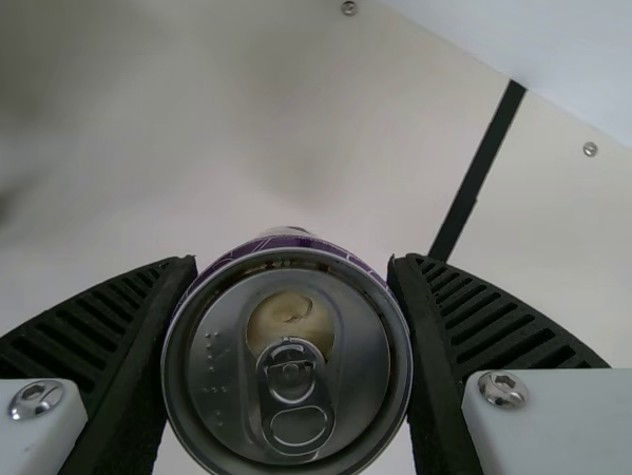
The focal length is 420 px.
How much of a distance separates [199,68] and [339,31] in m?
0.125

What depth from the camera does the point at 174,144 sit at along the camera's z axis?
1.132 feet

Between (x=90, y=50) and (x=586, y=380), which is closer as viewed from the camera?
(x=586, y=380)

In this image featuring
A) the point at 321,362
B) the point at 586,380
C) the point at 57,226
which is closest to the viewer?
the point at 586,380

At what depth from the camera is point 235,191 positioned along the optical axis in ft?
1.139

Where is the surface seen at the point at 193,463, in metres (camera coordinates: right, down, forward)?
(-0.098, 0.182, 0.331)

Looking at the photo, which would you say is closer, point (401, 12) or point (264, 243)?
point (264, 243)

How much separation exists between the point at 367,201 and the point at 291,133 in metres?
0.087

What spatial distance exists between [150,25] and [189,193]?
146 mm

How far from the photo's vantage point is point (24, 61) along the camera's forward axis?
33.8cm

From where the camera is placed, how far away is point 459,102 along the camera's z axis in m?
0.369

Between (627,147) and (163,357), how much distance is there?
0.452 m

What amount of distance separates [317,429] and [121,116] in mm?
332

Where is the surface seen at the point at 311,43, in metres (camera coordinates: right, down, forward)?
(-0.004, -0.168, 0.360)

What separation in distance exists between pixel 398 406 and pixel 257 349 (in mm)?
34

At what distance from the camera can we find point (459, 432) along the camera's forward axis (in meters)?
0.063

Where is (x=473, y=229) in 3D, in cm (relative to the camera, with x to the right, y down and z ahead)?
(13.9, -0.7, 36.4)

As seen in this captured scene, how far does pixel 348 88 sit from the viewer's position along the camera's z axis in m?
0.361

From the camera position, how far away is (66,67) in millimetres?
341

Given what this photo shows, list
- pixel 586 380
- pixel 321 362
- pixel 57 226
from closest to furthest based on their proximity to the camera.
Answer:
1. pixel 586 380
2. pixel 321 362
3. pixel 57 226

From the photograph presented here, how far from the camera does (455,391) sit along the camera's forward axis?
2.76 inches

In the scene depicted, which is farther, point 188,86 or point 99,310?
point 188,86

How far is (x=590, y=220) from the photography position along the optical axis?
374 mm
